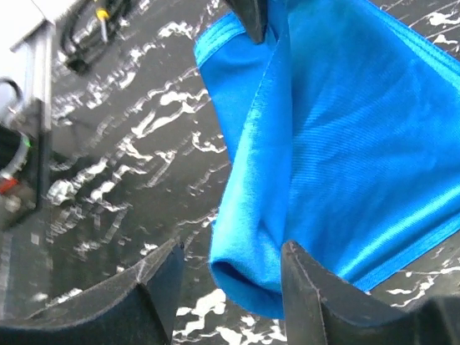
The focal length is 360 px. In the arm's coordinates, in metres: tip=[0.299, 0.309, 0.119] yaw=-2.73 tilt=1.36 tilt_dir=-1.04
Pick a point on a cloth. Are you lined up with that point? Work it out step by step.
Cloth: at (381, 145)
Where the gripper would land, going straight down: (313, 293)
Offset right in the image ≈ 0.059 m
Offset up in the image ≈ 0.089 m
Image right, in the arm's axes = (cos(yaw), sin(yaw)) = (cos(-2.73), sin(-2.73)) = (-0.916, -0.400)
Image up, in the arm's axes = (-sin(yaw), cos(yaw)) = (0.400, -0.916)
Move = offset right × image right + offset up × image up = 0.059 × (-0.916, -0.400) + 0.089 × (0.400, -0.916) = (-0.018, -0.105) m
Target = tip + move = (0.299, 0.309) + (-0.018, -0.105) = (0.281, 0.204) m
Length of the move = √((-0.018)² + (-0.105)²) = 0.107 m
Lined up (within 0.02 m)? 0.107 ≥ 0.02, so no
